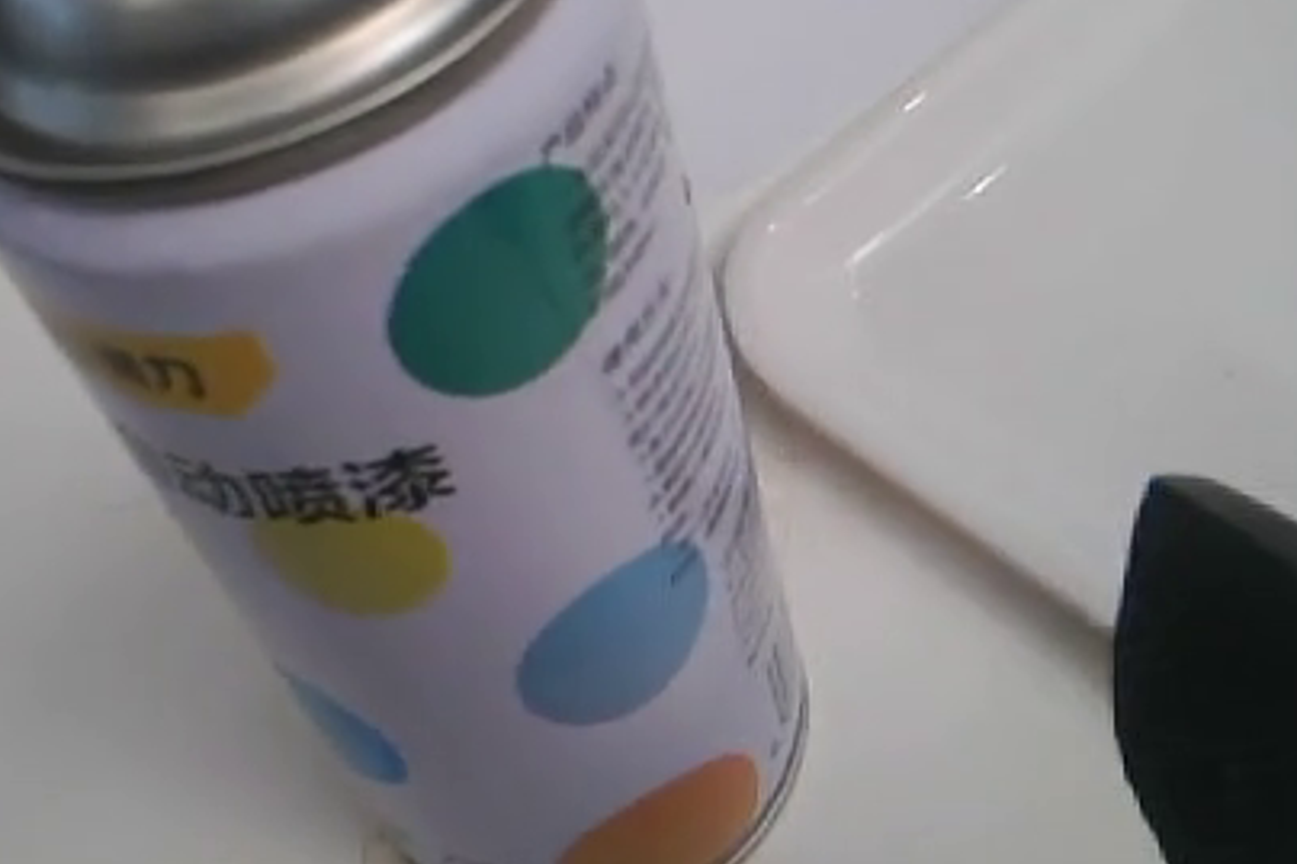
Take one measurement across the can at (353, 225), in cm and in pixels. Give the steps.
True size ≈ 5.5 cm
Edges: (34, 305), (676, 145)
Size in pixels = sqrt((676 - 34)^2 + (305 - 145)^2) = 662 px
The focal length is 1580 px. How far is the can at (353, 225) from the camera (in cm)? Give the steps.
Depth = focal length * true size / size in pixels = 1580 * 5.5 / 662 = 13.1 cm
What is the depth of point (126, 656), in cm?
24.7
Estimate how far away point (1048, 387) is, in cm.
23.7
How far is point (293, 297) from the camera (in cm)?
11.6
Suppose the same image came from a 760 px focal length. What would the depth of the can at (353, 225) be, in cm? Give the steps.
Depth = focal length * true size / size in pixels = 760 * 5.5 / 662 = 6.3 cm
